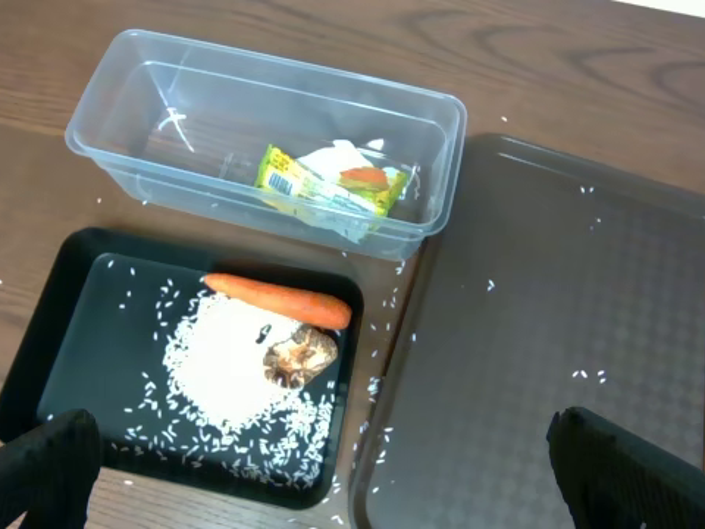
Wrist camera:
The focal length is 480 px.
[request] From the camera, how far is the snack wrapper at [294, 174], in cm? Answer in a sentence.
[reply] The snack wrapper at [294, 174] is at a depth of 43.0 centimeters.
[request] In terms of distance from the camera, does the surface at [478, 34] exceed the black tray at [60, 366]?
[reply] yes
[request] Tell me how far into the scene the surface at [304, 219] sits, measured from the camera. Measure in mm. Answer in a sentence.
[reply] The surface at [304, 219] is at a depth of 406 millimeters.
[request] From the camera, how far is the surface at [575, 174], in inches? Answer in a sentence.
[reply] From the lens, the surface at [575, 174] is about 19.6 inches away.
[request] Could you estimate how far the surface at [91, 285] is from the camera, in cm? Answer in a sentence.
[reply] From where the picture was taken, the surface at [91, 285] is about 42.8 centimeters away.
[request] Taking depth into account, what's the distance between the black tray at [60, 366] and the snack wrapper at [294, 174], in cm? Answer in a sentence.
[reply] From the black tray at [60, 366] to the snack wrapper at [294, 174] it is 26.7 centimeters.
